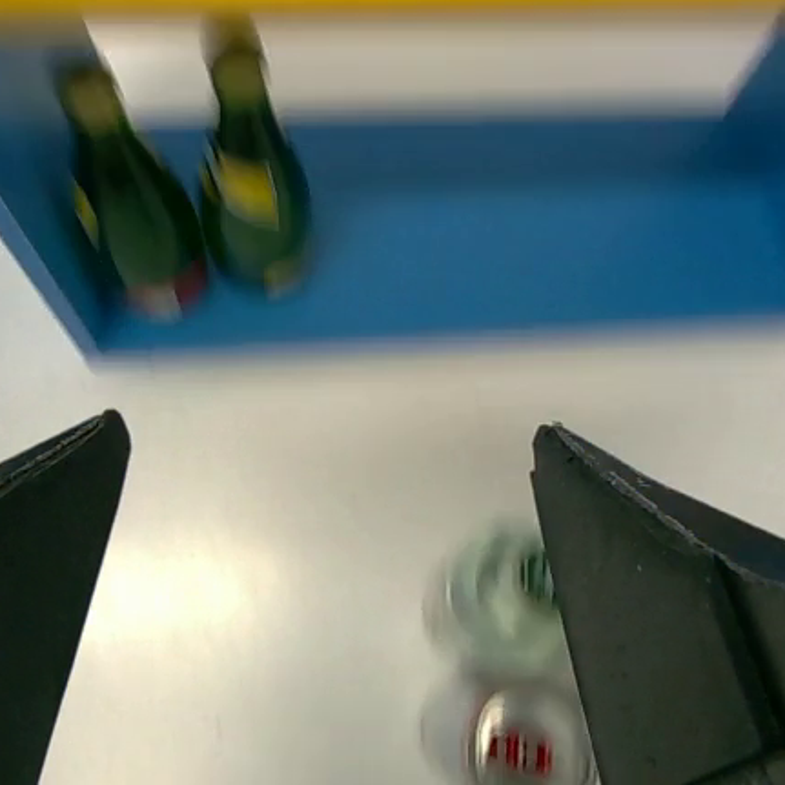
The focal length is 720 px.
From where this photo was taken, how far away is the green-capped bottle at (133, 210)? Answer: about 38.2 centimetres
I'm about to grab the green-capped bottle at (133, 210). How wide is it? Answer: about 5.5 centimetres
